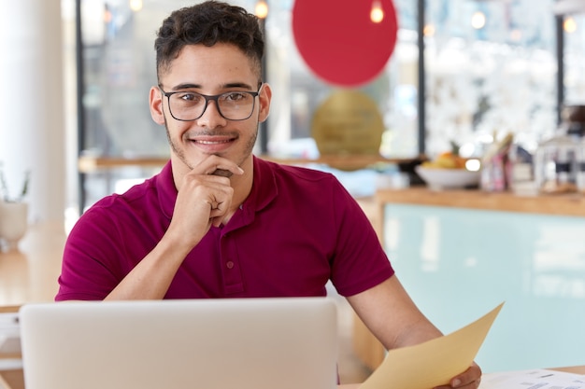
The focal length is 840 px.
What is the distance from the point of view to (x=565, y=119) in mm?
3617

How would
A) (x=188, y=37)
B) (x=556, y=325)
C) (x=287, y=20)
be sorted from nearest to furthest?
(x=188, y=37), (x=556, y=325), (x=287, y=20)

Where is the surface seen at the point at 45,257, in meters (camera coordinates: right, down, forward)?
(-0.79, 0.20, 2.68)

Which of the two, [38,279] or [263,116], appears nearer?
[263,116]

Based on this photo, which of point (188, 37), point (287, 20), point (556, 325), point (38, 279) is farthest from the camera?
point (287, 20)

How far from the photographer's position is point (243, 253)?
1.66m

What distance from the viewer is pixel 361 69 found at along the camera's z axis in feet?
21.3

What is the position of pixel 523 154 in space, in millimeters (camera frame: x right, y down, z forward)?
(945, -164, 3434)

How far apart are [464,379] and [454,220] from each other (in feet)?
7.27

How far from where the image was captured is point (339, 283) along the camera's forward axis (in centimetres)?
175

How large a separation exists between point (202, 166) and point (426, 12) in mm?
6400

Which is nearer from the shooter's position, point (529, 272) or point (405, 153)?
point (529, 272)

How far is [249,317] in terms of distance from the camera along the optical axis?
39.3 inches

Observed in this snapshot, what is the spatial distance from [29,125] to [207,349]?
4.25m

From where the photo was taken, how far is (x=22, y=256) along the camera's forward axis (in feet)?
8.98

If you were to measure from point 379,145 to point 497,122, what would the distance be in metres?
1.19

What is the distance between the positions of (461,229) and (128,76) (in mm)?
3934

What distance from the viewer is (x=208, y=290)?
1639 mm

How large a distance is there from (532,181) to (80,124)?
4167 mm

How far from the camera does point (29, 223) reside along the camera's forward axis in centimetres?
377

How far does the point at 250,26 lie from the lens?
166 centimetres

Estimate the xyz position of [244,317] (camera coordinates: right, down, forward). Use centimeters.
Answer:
(-6, 15, 100)

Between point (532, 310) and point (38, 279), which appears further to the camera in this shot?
point (532, 310)
